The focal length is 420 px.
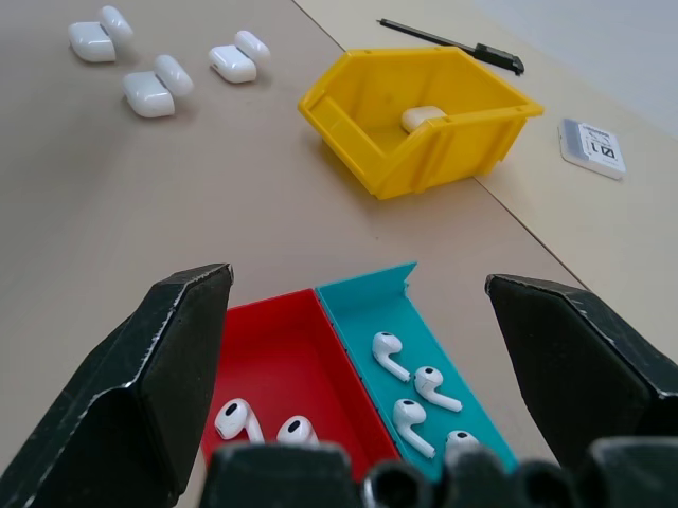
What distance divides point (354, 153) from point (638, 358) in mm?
281

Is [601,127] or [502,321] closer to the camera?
[502,321]

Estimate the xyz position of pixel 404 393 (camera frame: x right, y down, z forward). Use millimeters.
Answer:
(40, 79, 234)

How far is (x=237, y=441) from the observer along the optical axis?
0.638ft

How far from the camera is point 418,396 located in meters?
0.235

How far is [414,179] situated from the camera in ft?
1.102

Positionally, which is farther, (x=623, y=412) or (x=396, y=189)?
(x=396, y=189)

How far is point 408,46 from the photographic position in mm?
570

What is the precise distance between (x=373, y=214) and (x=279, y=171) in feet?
0.278

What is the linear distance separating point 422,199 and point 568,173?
0.211 m

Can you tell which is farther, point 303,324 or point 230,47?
point 230,47

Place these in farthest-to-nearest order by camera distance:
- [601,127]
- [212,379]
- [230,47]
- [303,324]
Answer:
[601,127] > [230,47] > [303,324] > [212,379]

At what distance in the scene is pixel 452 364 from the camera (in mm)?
251

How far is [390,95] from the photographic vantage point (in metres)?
0.398

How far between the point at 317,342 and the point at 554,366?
16.5 cm

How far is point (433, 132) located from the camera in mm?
294

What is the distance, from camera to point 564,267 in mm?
348

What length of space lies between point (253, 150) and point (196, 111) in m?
0.070

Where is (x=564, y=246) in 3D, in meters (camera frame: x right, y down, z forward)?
(0.203, -0.006, 0.366)

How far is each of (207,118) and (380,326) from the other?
246mm

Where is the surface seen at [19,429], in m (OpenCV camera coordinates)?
(-0.140, 0.079, 0.185)

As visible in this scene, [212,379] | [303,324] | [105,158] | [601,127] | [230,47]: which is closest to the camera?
[212,379]

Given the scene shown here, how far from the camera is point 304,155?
14.40 inches
